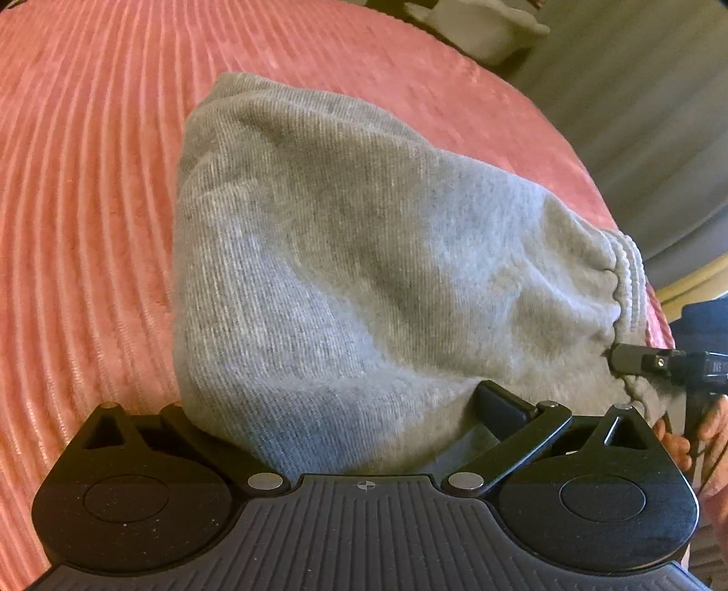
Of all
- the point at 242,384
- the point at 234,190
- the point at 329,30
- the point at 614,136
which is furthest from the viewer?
the point at 614,136

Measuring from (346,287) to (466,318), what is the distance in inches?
1.98

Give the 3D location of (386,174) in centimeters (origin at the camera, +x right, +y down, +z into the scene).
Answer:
(0.7, -4.5, 11.3)

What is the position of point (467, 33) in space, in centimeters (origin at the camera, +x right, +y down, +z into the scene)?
(37.8, -101.0, 93.3)

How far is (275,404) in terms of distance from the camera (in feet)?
0.246

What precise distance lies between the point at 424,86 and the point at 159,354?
1.100 ft

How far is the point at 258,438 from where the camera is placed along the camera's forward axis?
73 mm

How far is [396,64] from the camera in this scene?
0.963 feet

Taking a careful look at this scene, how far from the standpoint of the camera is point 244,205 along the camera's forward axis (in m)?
0.094

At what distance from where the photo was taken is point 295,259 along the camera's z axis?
0.097 meters

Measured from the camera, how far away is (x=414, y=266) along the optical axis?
0.385 ft

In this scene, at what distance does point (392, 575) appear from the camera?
0.129ft

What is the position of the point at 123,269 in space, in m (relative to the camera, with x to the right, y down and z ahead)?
(-0.100, -0.014, 0.113)

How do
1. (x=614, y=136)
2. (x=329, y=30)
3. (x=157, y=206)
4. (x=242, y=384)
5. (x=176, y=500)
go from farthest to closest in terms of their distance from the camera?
(x=614, y=136) → (x=329, y=30) → (x=157, y=206) → (x=242, y=384) → (x=176, y=500)

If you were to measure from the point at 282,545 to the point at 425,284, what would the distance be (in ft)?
0.309

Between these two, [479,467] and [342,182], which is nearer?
[479,467]

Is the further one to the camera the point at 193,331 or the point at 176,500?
the point at 193,331

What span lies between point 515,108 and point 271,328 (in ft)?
1.663

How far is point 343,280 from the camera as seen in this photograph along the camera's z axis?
0.106 metres

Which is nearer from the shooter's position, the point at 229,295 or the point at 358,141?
the point at 229,295

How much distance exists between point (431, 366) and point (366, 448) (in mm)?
43

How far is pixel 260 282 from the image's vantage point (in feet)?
0.284

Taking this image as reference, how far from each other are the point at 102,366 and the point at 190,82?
0.609 feet
